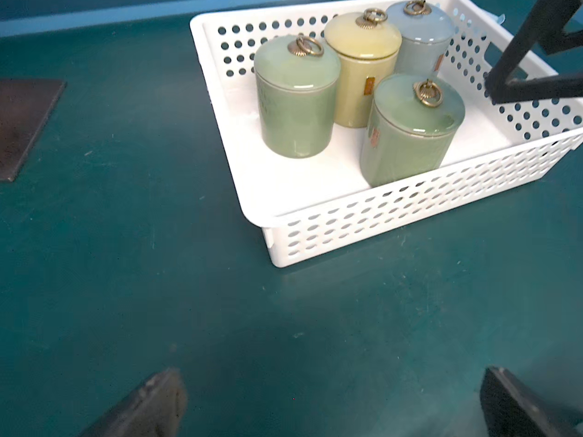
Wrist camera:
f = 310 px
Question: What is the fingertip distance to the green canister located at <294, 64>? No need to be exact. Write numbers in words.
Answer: twenty-four centimetres

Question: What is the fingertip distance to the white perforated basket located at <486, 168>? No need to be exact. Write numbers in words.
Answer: twenty-three centimetres

